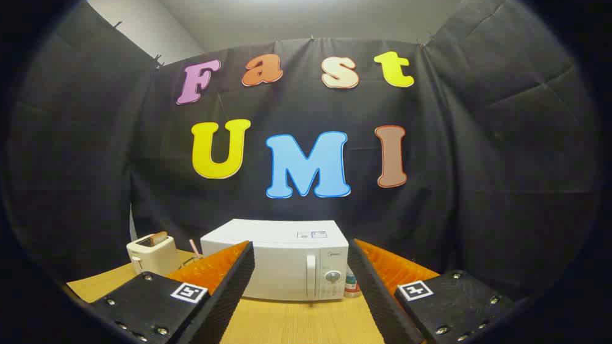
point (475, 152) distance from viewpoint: 64.0cm
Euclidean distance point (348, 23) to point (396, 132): 160.1cm
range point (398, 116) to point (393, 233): 59.8cm
